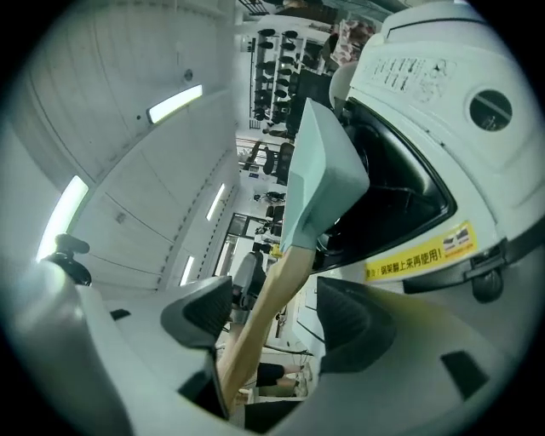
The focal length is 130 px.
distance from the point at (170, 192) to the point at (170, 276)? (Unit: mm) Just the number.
1599

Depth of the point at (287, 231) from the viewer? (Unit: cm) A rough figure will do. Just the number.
20

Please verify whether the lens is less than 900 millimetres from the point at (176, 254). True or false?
false

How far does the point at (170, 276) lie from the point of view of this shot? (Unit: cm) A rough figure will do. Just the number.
199

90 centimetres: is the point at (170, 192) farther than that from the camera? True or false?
true

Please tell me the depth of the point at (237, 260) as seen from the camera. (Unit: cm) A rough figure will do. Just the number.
416

